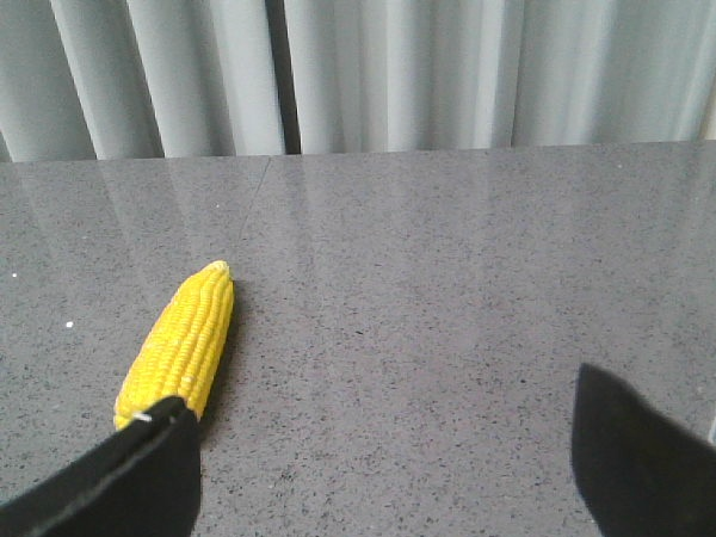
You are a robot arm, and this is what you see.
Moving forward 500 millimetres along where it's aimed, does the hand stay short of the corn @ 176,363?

no

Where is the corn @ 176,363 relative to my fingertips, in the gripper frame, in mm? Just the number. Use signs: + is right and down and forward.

(-128, 107, 218)

